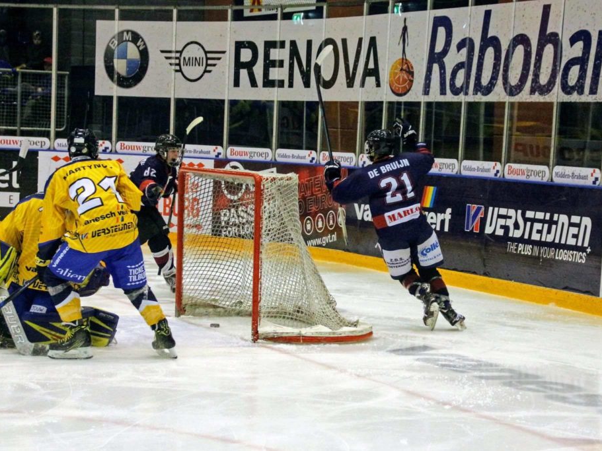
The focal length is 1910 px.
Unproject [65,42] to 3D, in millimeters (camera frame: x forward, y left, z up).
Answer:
(23317, 2878, 2240)

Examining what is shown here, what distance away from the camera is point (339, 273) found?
17.4m

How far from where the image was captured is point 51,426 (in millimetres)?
7274

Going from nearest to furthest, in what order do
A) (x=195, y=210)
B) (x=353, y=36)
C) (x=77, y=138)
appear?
(x=77, y=138) → (x=195, y=210) → (x=353, y=36)

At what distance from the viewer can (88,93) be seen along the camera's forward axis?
21662 millimetres

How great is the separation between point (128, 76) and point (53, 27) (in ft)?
3.57

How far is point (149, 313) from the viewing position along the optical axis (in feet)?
31.3

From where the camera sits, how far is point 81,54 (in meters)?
23.8

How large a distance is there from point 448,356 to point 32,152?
11.2m

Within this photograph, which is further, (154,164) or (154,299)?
(154,164)

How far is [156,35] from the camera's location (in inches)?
840

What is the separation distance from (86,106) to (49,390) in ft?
44.3

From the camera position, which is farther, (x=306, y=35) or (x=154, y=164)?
(x=306, y=35)

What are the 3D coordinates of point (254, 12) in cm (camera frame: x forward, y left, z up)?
(2064, 51, 231)

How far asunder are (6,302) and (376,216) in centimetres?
309

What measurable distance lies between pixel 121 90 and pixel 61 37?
2012 millimetres

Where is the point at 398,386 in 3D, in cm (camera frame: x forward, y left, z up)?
(898, -46, -76)

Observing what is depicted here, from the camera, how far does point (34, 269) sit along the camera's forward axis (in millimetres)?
9745

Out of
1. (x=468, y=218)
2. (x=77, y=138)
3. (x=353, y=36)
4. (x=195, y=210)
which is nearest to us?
(x=77, y=138)

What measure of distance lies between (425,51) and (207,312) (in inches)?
239

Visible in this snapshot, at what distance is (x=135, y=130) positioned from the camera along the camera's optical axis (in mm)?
21305

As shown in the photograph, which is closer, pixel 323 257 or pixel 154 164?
pixel 154 164

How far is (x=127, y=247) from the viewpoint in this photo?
9387 mm
